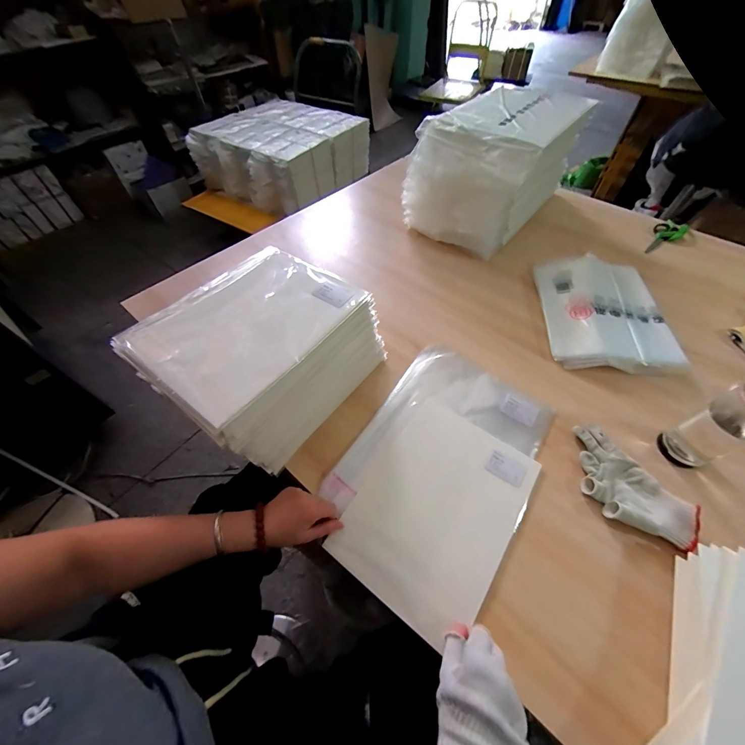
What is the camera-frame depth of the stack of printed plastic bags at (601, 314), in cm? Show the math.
Edges: (550, 353), (684, 353)
Physical size across the line of sight ~ 28.1 cm
Size in pixels = 684 - 550 = 134 px
Focal length ~ 320 px
Distance from the camera = focal length * physical size / size in pixels = 320 * 28.1 / 134 = 67.1 cm
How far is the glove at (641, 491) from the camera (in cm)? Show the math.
Edges: (573, 432), (699, 532)
Physical size across the line of sight ~ 23.5 cm
Size in pixels = sqrt((699 - 573)**2 + (532 - 432)**2) = 161 px
Distance from the camera = focal length * physical size / size in pixels = 320 * 23.5 / 161 = 46.7 cm
